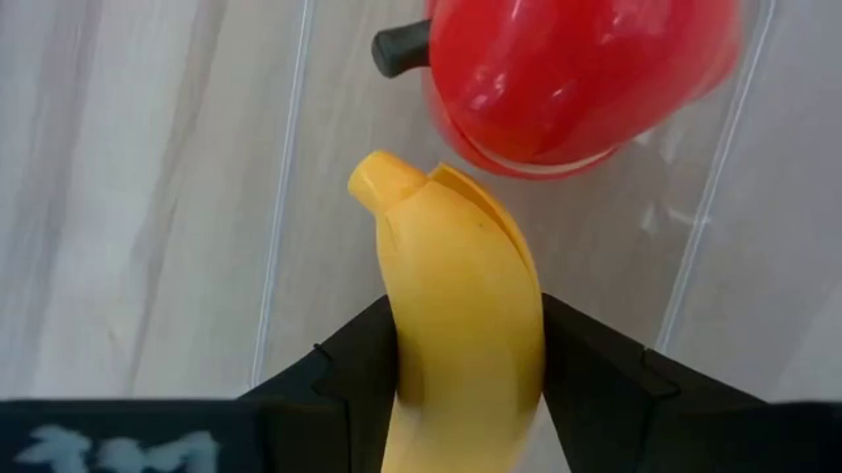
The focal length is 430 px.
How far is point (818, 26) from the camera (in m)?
0.106
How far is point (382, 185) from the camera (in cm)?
8.9
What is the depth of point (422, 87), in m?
0.126
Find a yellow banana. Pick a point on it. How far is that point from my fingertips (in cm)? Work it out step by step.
Where the fingertips would meet: at (464, 310), depth: about 10.9 cm
Yellow banana: at (457, 267), depth: about 8.3 cm
Forward = object depth - fingertip depth = 8.3 - 10.9 = -2.6 cm
Right of the fingertips: about -0.4 cm
Down from the fingertips: about -1.3 cm
Straight-line distance = sqrt(forward^2 + right^2 + down^2) = sqrt((-2.6)^2 + (-0.4)^2 + (-1.3)^2) = 2.9 cm
